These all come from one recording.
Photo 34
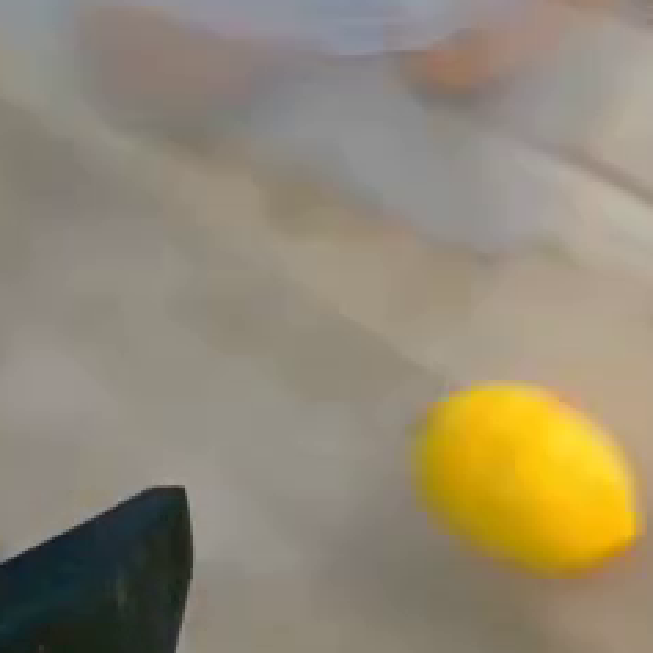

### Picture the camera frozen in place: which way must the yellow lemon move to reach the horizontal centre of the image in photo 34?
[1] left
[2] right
[1]

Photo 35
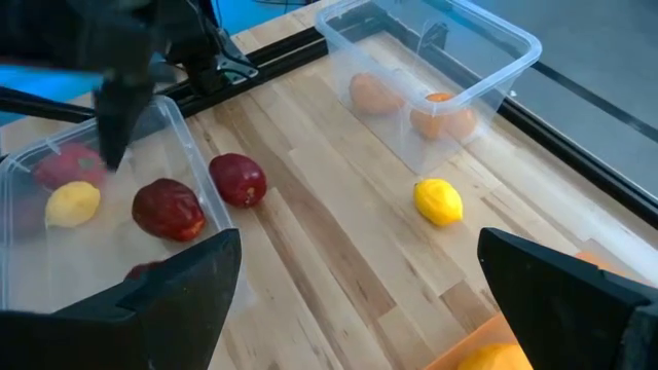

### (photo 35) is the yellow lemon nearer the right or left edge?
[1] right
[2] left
[2]

